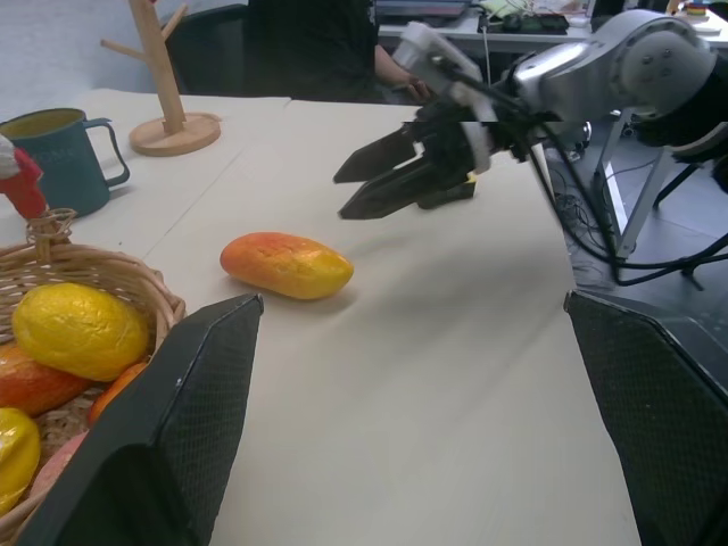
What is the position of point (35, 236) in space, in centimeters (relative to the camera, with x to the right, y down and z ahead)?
(-20.4, -2.4, 27.5)

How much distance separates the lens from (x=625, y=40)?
0.886 feet

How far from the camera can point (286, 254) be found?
13.89 inches

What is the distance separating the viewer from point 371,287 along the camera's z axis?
0.39m

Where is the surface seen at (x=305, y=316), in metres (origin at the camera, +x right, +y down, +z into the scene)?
(-0.047, 0.034, 0.361)

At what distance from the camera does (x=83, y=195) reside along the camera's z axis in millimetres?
503

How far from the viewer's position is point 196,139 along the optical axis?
2.163 feet

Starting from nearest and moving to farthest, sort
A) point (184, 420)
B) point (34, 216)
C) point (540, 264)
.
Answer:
point (184, 420)
point (34, 216)
point (540, 264)

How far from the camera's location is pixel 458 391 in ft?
0.99

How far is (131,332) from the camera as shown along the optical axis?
0.28 meters

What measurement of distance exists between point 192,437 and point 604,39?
1.095 feet

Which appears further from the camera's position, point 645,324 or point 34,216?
point 34,216

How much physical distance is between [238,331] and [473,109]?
0.869 ft

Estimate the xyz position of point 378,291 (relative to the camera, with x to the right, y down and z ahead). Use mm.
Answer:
(12, 14, 382)

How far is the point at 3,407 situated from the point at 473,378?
28.7 centimetres

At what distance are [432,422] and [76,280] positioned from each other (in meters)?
0.25

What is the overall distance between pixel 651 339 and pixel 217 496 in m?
0.07

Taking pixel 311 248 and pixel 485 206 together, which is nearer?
pixel 311 248

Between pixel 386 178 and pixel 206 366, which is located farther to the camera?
pixel 386 178

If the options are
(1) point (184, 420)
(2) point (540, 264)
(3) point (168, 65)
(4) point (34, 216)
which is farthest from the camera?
(3) point (168, 65)

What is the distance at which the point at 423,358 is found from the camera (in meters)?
0.33

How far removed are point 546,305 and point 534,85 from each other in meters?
0.17

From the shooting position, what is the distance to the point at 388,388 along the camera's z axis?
1.001 feet
